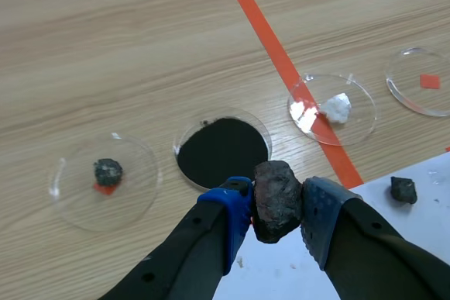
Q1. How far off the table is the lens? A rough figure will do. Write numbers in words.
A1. Twenty-five centimetres

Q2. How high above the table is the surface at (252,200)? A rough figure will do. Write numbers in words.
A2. Twelve centimetres

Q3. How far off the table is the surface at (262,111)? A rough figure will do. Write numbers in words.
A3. Zero centimetres

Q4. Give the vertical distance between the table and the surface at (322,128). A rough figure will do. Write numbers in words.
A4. Zero centimetres

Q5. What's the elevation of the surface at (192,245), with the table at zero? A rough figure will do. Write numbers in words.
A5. Sixteen centimetres

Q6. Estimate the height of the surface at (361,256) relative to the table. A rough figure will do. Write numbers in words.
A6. Fifteen centimetres

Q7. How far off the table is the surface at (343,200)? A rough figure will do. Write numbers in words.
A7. Fifteen centimetres

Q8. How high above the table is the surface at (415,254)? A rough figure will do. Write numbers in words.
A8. Seventeen centimetres

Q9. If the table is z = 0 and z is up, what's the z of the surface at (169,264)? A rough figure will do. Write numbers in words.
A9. Seventeen centimetres

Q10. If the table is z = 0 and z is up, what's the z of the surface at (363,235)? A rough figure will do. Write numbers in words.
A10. Sixteen centimetres

